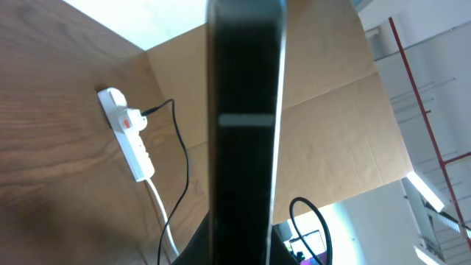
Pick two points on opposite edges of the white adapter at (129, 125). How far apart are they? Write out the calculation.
True size ≈ 20.3 cm
Opposite edges: (113, 88), (152, 174)
Apparent size = sqrt((152 - 113)^2 + (174 - 88)^2) = 94 px
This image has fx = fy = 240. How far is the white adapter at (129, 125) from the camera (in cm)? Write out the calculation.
Depth = focal length * true size / apparent size = 240 * 20.3 / 94 = 51.8 cm
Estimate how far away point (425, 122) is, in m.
2.79
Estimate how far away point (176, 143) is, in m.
0.85
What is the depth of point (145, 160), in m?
0.53
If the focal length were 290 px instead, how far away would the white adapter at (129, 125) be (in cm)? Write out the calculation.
Depth = focal length * true size / apparent size = 290 * 20.3 / 94 = 62.6 cm
